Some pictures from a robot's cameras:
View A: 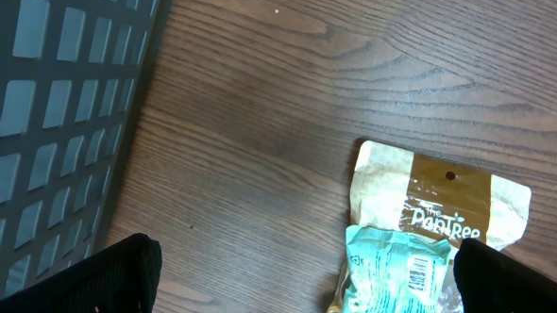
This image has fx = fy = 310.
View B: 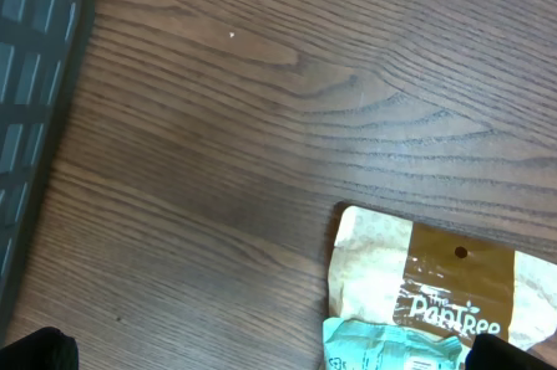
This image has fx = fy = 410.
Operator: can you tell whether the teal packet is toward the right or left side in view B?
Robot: right
